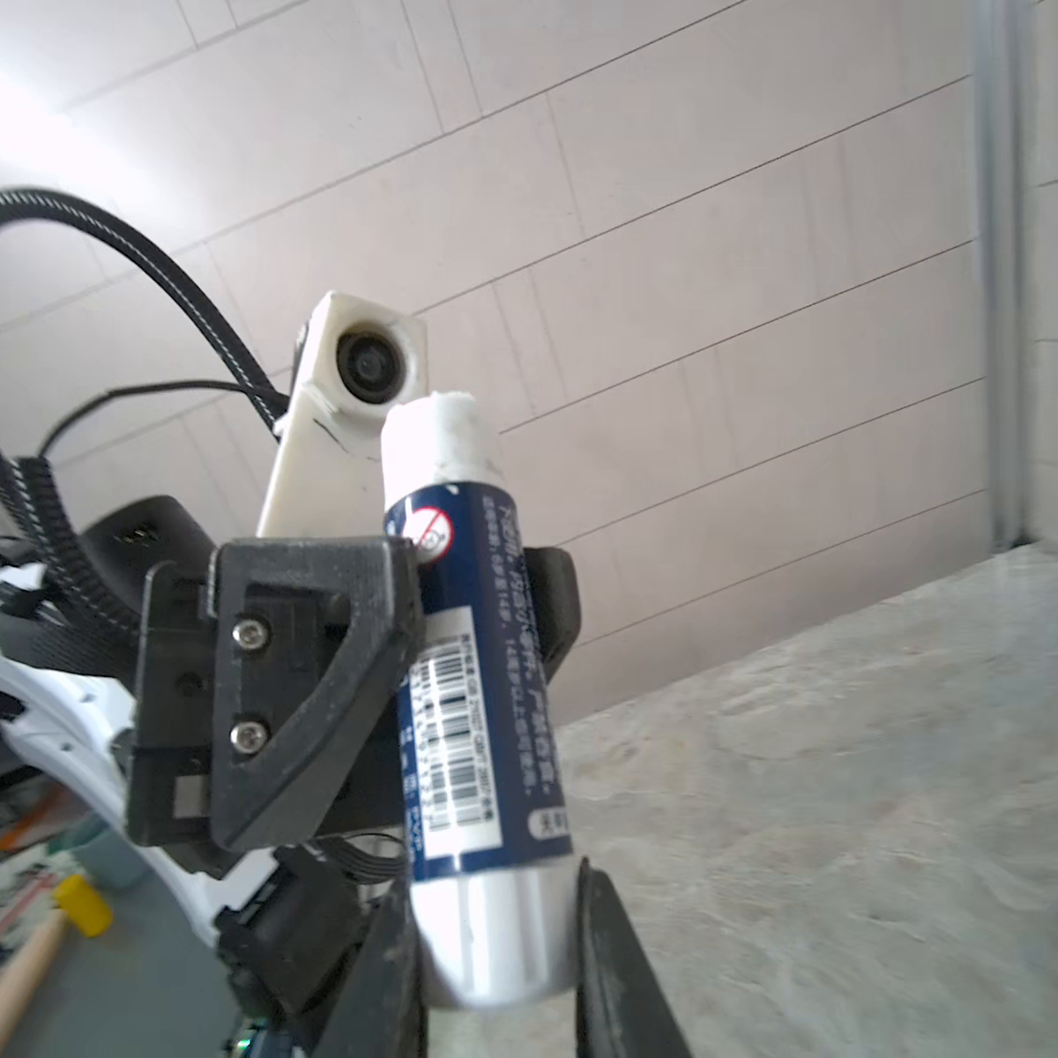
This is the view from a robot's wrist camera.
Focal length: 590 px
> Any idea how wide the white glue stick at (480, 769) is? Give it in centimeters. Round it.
The white glue stick at (480, 769) has a width of 2 centimeters.
